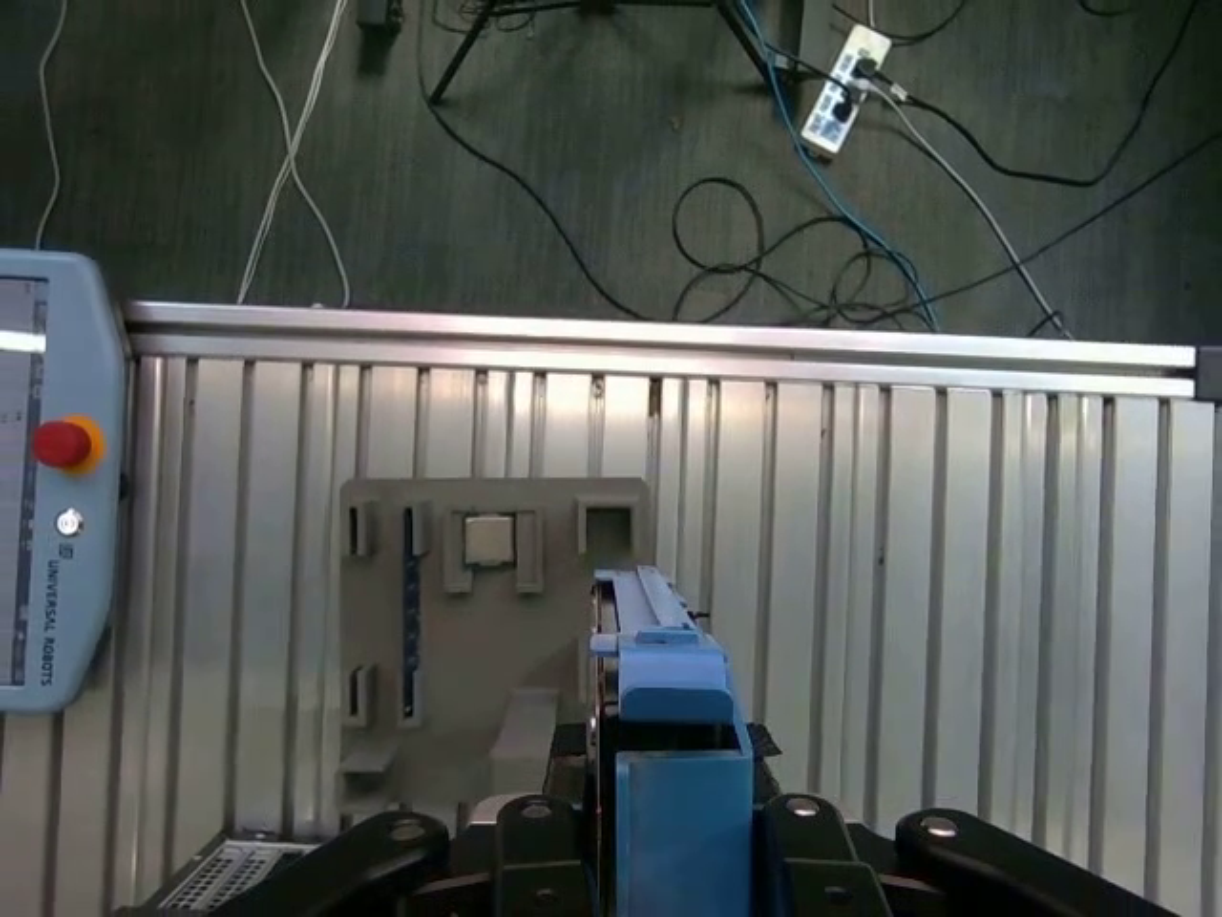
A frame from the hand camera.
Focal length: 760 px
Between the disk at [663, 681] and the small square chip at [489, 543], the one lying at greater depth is the small square chip.
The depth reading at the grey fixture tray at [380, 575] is 508 mm.
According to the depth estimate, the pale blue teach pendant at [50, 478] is 480 mm from the camera.
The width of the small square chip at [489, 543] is 31 mm.
